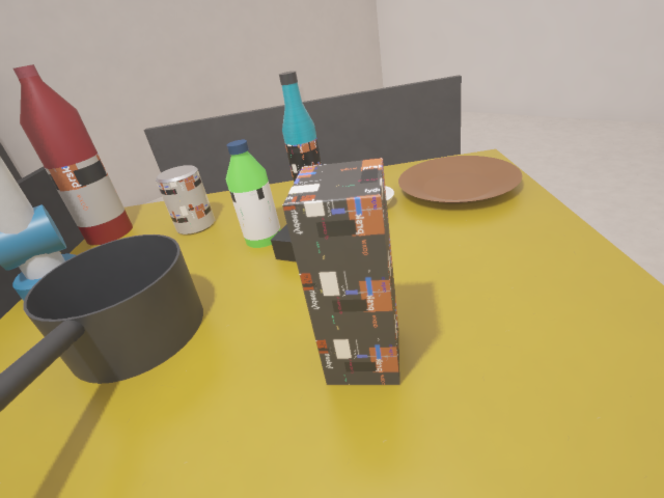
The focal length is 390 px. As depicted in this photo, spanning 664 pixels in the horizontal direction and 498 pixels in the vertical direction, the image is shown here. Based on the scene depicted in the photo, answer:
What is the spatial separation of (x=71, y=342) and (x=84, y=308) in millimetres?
168

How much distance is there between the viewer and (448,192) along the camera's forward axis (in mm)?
699

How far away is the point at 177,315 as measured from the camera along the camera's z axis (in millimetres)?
454

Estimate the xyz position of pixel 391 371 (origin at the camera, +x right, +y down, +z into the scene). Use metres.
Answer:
(0.055, 0.114, 0.365)

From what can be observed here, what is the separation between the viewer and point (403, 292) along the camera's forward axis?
491 mm

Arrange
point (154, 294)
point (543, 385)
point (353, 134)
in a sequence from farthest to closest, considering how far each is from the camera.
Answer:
1. point (353, 134)
2. point (154, 294)
3. point (543, 385)

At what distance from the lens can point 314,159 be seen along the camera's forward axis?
730 mm

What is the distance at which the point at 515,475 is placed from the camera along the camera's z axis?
29.1cm

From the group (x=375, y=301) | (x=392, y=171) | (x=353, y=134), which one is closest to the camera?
(x=375, y=301)

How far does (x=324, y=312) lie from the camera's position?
1.105 feet

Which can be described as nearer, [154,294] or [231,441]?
[231,441]

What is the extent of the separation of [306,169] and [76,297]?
14.80 inches

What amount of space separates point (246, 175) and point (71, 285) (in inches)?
10.67

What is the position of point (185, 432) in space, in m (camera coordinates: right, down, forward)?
(-0.137, 0.171, 0.368)

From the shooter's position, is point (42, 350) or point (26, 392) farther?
point (26, 392)

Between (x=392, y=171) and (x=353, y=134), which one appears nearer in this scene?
(x=392, y=171)

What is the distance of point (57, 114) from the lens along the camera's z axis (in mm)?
645

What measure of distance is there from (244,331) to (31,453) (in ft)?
0.74

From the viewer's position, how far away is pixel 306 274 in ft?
1.04

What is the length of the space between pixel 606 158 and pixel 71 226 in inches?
109.27

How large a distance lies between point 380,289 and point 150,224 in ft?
2.08

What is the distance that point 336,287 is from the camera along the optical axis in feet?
1.05

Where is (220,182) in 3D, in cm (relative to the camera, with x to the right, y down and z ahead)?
(-33.8, -20.3, 119.4)
